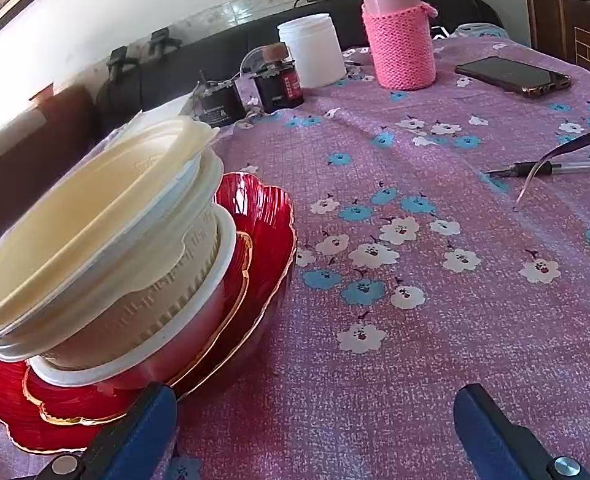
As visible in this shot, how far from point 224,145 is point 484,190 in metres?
0.278

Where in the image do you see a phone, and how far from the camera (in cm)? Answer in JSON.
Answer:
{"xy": [511, 75], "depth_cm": 37.1}

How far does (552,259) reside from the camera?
0.552 feet

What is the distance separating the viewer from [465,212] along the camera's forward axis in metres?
0.222

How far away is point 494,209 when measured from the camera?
8.31 inches

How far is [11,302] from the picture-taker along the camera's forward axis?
0.097 meters

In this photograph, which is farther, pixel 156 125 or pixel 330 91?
pixel 330 91

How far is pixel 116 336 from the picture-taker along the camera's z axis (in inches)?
5.02

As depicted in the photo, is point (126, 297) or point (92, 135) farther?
point (92, 135)

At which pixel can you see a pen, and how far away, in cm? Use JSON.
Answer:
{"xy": [560, 168], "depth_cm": 22.6}

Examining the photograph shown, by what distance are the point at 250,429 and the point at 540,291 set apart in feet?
0.505

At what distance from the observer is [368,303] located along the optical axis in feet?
0.612

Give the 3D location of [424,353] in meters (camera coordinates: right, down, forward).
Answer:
(0.057, 0.049, 0.153)

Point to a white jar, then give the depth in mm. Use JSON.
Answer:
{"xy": [312, 50], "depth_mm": 509}

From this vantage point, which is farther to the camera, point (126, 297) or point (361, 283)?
point (361, 283)

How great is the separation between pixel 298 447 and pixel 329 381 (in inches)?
1.33

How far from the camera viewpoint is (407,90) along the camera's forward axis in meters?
0.436

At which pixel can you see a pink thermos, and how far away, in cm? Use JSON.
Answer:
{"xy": [398, 23], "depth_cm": 37.9}

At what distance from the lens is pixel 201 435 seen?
0.495ft

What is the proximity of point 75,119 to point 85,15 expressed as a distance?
58.6 centimetres

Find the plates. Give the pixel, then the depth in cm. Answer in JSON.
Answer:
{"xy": [266, 225], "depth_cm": 19.4}

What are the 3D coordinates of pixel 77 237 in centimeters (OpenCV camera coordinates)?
(-6.9, -0.2, 10.6)
